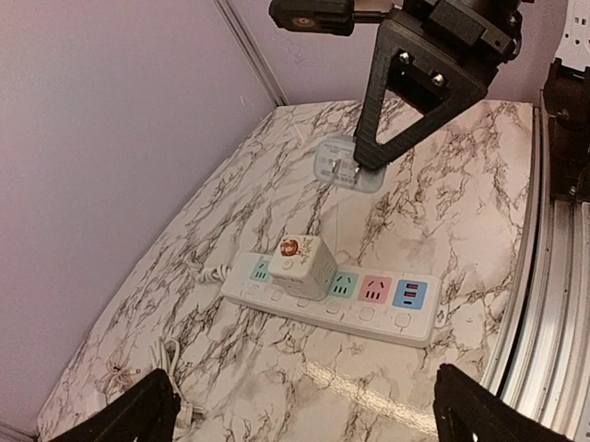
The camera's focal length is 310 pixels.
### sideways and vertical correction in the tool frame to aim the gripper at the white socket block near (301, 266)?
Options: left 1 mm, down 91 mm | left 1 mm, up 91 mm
left 1 mm, down 91 mm

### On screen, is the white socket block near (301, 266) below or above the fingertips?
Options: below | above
above

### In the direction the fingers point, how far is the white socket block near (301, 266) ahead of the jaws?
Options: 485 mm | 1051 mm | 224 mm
224 mm

